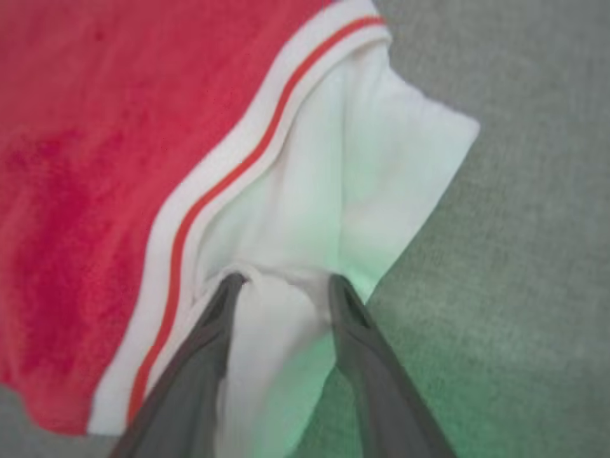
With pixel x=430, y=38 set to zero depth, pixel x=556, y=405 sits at -2.4 cm.
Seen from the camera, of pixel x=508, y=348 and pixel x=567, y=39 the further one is pixel x=567, y=39.
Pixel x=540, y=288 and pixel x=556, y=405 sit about 3.8 cm from each other.
